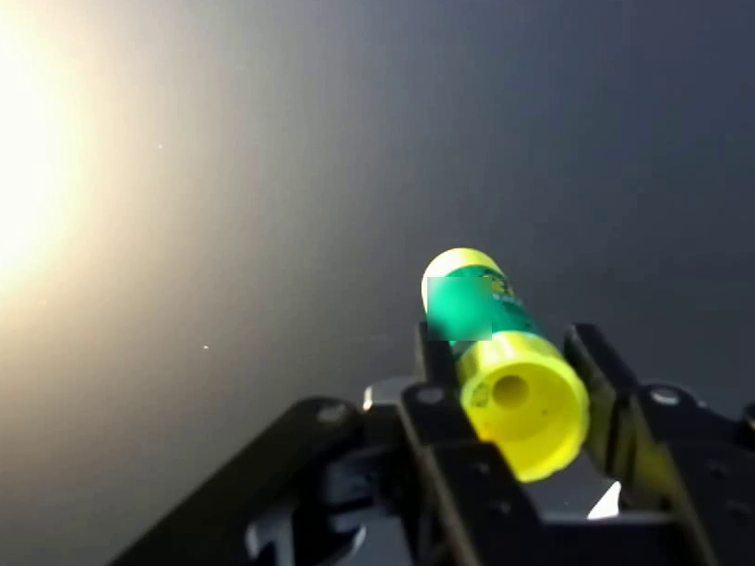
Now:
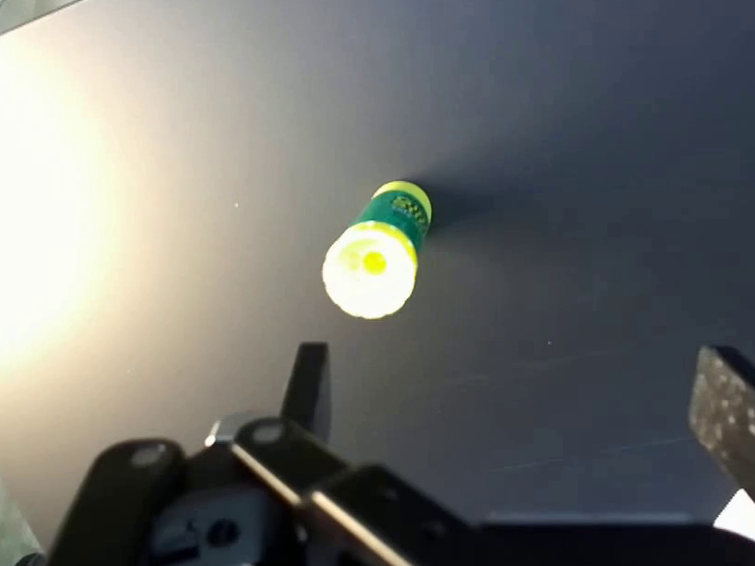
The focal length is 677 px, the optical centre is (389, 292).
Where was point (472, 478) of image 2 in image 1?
hidden
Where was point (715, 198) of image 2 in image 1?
[612, 184]
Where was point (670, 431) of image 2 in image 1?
hidden
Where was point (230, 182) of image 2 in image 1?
[155, 123]
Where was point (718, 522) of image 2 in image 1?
[599, 503]
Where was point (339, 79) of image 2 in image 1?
[265, 33]
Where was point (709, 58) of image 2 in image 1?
[612, 47]
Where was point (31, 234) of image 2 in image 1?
out of view
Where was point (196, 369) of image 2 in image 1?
[109, 306]
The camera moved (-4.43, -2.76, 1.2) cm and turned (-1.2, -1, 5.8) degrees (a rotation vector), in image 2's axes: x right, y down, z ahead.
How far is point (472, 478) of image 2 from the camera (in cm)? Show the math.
Same point in image 1: hidden, so can't triangulate
Depth ≈ 38.5 cm
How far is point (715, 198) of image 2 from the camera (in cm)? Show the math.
Same point in image 1: (612, 184)
Lens distortion: small
Corrected for the turn = (612, 184) rotated by (1.2, 1, -5.8) degrees = (613, 146)
Shift in x = 613 − 715 = -102 px
Pixels from centre = 613 − 389 = 224 px
Depth = (focal length × move right − pixels from centre × move ahead) ÷ shift = (677 × (-4.43) − 224 × 1.2) ÷ (-102) = (-2999.11 − 268.8) ÷ (-102) = -3267.91 ÷ (-102) = 32.0 cm
